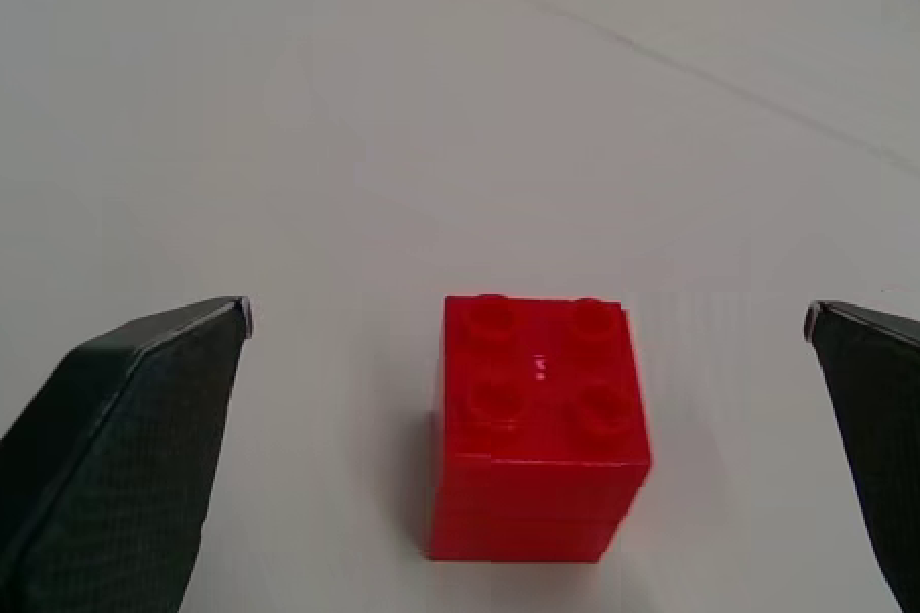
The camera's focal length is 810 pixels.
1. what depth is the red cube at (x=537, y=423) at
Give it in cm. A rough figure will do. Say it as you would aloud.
Twelve centimetres
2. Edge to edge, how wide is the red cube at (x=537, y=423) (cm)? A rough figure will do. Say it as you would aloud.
Three centimetres
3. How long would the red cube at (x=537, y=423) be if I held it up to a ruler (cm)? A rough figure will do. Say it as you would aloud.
Five centimetres
